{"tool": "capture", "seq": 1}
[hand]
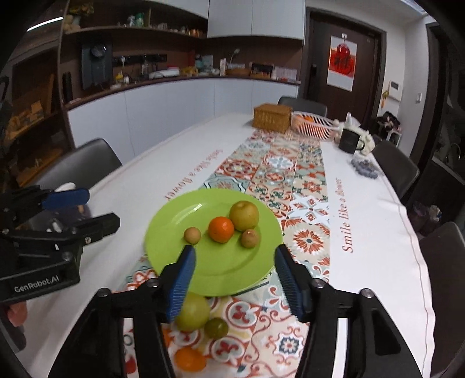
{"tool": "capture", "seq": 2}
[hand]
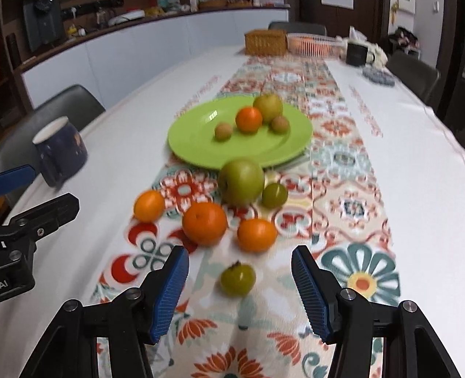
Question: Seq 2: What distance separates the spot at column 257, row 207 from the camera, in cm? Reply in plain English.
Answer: The camera is 23.9 cm from the spot at column 257, row 207.

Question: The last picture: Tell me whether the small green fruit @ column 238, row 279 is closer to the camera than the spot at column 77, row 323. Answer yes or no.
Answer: no

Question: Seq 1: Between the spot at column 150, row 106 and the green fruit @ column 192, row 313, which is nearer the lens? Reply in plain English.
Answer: The green fruit @ column 192, row 313 is closest.

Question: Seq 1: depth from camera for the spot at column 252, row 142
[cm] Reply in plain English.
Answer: 63.5 cm, roughly.

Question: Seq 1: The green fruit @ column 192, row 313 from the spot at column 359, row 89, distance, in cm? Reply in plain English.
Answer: I'd say 246.6 cm.

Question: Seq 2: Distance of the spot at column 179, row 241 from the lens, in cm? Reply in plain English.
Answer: The depth is 21.7 cm.

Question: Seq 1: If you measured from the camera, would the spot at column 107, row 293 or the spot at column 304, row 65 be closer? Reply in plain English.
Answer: The spot at column 107, row 293 is closest.

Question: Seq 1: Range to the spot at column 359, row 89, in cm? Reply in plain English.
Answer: The camera is 144.1 cm from the spot at column 359, row 89.

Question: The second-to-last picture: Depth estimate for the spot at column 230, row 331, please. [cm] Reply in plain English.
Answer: Maybe 17.5 cm.

